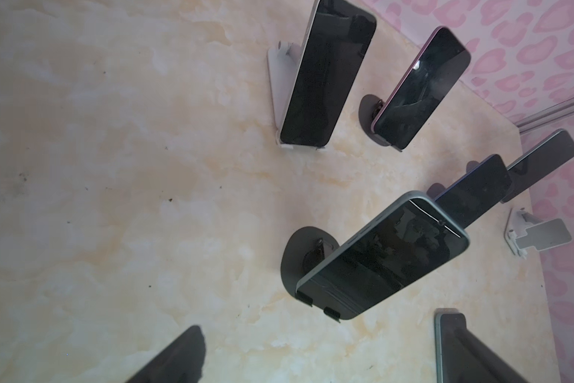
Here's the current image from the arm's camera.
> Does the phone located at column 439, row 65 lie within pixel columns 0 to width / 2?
no
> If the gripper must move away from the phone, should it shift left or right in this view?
left
